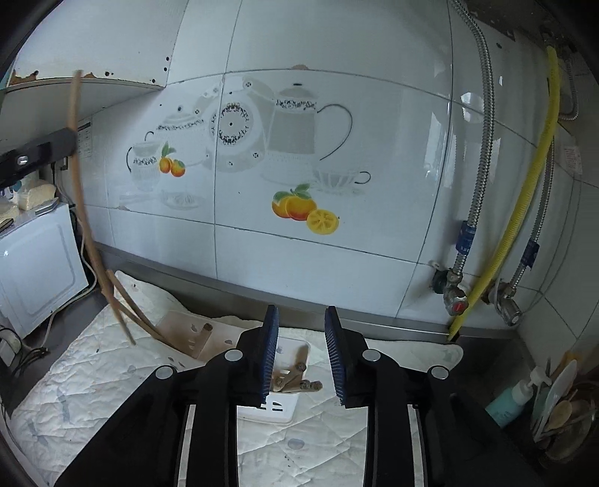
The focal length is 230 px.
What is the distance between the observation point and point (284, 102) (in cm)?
26.5

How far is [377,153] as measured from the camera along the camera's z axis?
0.27 metres

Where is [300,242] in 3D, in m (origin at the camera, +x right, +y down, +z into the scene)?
(0.002, -0.018, 0.347)

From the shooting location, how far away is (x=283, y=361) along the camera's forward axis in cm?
27.0

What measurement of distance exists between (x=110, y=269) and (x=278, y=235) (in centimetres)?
50.7

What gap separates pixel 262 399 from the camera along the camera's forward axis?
0.218ft

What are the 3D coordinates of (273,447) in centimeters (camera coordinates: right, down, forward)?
(-3.7, 27.2, 24.1)

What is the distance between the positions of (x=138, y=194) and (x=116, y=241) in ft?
0.57

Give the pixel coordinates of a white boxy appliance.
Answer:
(36, 262)

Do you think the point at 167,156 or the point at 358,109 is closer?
the point at 358,109

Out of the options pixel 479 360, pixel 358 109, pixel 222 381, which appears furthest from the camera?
pixel 479 360

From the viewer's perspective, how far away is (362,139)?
0.27m

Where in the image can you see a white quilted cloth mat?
(94, 378)

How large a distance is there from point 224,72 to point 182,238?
299 mm

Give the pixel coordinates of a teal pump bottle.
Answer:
(507,403)

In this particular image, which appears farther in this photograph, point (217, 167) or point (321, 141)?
point (217, 167)

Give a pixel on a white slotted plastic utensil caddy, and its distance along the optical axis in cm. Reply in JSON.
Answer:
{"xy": [279, 407], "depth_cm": 25.2}

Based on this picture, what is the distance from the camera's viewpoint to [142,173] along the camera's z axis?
0.35 m

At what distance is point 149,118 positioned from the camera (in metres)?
0.30

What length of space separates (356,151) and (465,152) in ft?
0.54

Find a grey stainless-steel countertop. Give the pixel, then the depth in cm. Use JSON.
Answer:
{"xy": [483, 339], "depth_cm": 31.8}

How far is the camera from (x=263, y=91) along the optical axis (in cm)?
26.2
